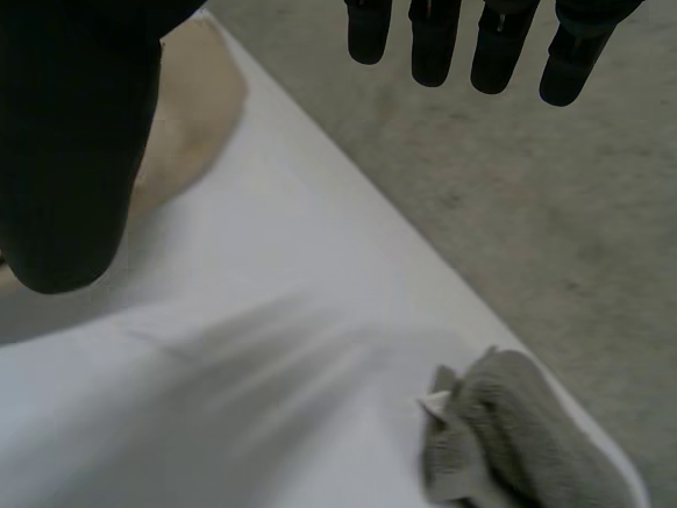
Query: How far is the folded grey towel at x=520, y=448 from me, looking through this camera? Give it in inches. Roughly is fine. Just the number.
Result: 11
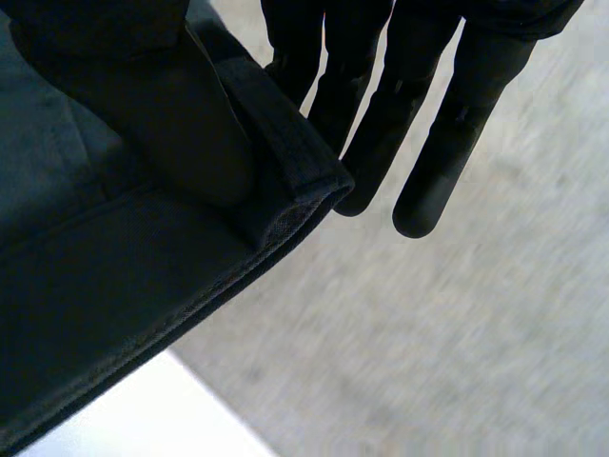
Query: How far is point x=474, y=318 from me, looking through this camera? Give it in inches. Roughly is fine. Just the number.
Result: 22
